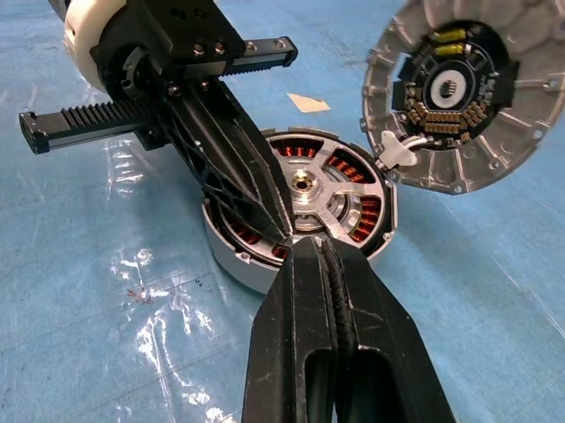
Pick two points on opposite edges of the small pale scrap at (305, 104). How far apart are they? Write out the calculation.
Actual size: about 3.0 cm
Edges: (292, 101), (328, 110)
Size in pixels = sqrt((328 - 292)^2 + (110 - 101)^2) = 37 px
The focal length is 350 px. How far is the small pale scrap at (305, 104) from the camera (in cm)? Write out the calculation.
Distance from the camera = focal length * actual size / size in pixels = 350 * 3.0 / 37 = 28.4 cm
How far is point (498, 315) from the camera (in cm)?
17.1
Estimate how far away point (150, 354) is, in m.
0.15
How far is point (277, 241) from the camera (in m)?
0.14
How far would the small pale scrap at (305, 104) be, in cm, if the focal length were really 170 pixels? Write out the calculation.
Distance from the camera = focal length * actual size / size in pixels = 170 * 3.0 / 37 = 13.8 cm
